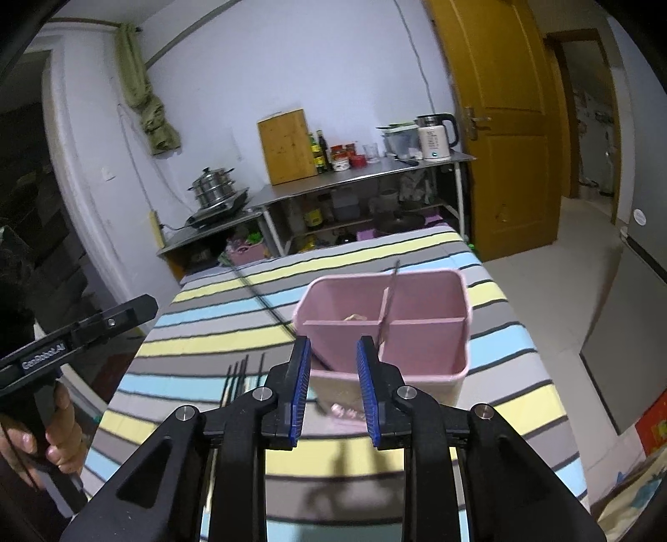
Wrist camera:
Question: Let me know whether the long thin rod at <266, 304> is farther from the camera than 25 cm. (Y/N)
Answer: Y

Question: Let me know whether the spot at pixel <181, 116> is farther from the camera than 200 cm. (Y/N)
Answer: N

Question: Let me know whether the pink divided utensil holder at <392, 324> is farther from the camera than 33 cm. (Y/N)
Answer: N

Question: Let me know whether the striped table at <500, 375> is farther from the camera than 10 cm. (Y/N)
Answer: Y

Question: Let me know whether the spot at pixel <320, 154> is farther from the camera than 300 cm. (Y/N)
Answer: N

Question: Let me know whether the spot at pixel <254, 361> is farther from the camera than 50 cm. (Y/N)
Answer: N

